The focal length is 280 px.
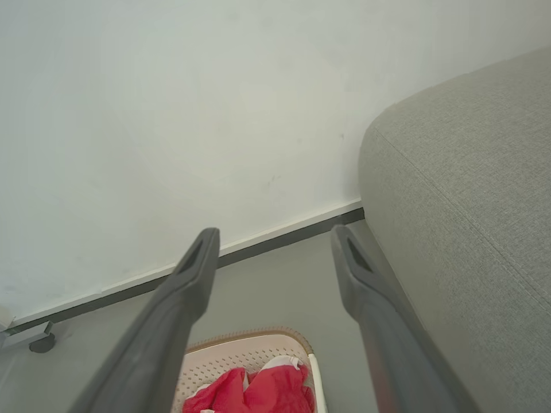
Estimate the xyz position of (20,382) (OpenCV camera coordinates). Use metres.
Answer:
(-0.732, 0.504, 0.756)

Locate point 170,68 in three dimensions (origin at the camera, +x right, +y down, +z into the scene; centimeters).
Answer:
(-20.1, -26.4, 56.5)

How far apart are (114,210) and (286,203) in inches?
16.95

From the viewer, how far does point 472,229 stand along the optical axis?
0.265 m

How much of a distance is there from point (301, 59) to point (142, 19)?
0.965ft

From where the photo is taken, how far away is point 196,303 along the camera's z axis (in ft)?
0.289

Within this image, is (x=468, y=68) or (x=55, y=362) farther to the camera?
(x=55, y=362)

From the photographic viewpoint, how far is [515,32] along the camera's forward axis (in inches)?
21.81

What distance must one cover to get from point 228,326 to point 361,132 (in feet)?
1.824

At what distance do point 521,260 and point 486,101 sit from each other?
9.36 inches

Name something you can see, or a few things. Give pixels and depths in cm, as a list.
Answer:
- basket (251,353): 48.6 cm

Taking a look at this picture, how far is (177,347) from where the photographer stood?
0.237 ft

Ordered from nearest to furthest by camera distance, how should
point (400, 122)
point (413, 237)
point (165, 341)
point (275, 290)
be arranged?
point (165, 341)
point (413, 237)
point (400, 122)
point (275, 290)

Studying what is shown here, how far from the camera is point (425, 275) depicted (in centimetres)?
32.7

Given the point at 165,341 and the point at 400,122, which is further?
the point at 400,122

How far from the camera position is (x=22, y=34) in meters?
0.521

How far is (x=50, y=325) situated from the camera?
0.801 meters

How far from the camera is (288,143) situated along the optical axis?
654 mm
